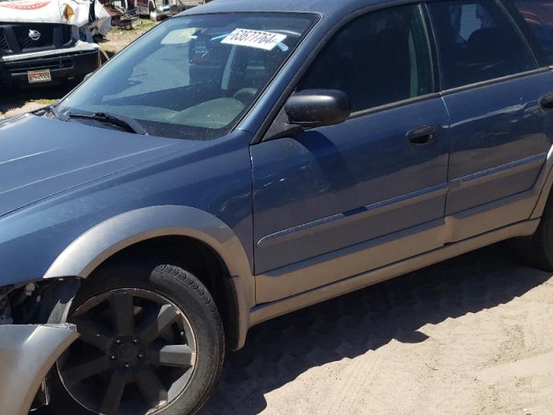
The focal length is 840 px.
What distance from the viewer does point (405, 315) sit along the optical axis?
4.67 meters

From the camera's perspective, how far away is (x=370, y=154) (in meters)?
3.90

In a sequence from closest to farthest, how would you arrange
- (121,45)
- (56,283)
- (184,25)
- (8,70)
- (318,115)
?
(56,283) < (318,115) < (184,25) < (8,70) < (121,45)

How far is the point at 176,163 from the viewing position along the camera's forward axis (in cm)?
340

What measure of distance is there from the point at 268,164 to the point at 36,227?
3.43 ft

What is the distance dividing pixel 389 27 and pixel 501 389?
5.90 ft

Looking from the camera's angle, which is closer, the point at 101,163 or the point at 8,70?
the point at 101,163

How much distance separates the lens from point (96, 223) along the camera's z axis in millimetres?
3086

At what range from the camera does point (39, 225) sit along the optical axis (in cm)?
299

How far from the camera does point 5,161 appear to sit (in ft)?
11.6

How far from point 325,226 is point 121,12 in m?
23.4

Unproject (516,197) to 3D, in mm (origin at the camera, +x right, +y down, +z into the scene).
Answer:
(1291, -53, 4677)

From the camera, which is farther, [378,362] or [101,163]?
[378,362]

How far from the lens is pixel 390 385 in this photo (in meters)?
3.85

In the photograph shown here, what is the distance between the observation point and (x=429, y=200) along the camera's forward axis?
4.21 metres

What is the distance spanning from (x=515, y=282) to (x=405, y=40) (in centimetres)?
173

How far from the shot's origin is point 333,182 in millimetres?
3763

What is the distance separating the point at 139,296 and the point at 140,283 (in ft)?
0.20

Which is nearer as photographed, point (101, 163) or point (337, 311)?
point (101, 163)

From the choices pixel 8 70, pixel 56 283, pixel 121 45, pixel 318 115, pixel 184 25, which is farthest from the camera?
pixel 121 45

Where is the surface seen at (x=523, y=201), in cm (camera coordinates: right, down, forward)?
(135, -3, 473)

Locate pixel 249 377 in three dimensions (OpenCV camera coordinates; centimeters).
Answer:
(-13, 80, 394)

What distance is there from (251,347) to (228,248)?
39.4 inches
